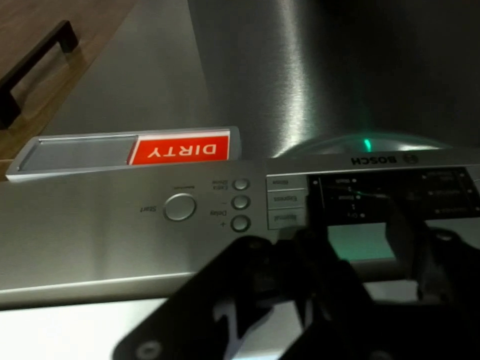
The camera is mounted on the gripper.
### open gripper how much for the round Start button?
0.021 m

### I'd like to know the distance between the round Start button located at (179,206) and the dishwasher located at (91,240).
(A) 0.102 m
(B) 0.057 m
B

### Now find how far the red DIRTY sign located at (181,149) is from the black display located at (366,187).
(A) 0.234 m
(B) 0.370 m
(C) 0.149 m
C

